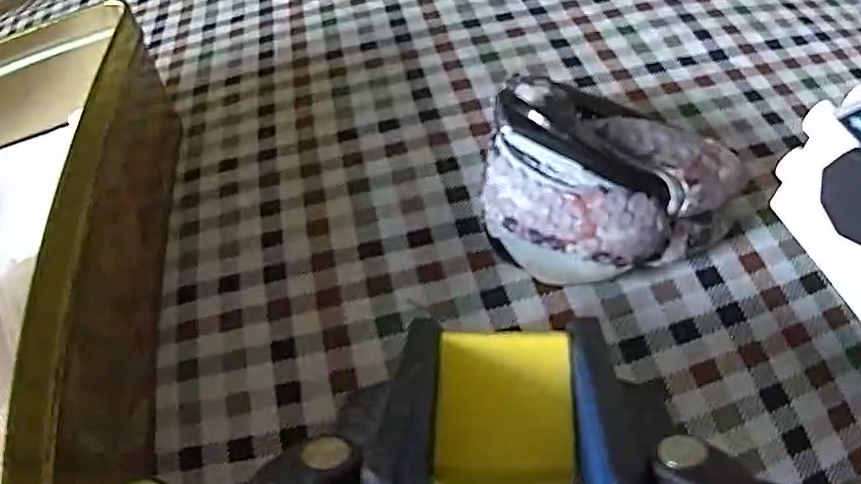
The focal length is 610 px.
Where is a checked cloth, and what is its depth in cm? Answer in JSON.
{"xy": [621, 20], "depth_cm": 23.4}
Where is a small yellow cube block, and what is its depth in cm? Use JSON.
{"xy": [499, 422], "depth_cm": 10.2}
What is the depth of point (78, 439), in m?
0.091
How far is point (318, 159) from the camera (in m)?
0.188
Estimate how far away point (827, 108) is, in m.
0.114
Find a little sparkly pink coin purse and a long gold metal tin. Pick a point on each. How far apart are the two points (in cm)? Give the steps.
Little sparkly pink coin purse: pixel (591, 200), depth: about 13.4 cm
Long gold metal tin: pixel (104, 220), depth: about 12.8 cm
Gap across the image: about 11.8 cm
Depth gap = 13.4 - 12.8 = 0.6 cm
Distance = sqrt(gap across the image^2 + depth gap^2) = sqrt(11.8^2 + 0.6^2) = 11.8 cm
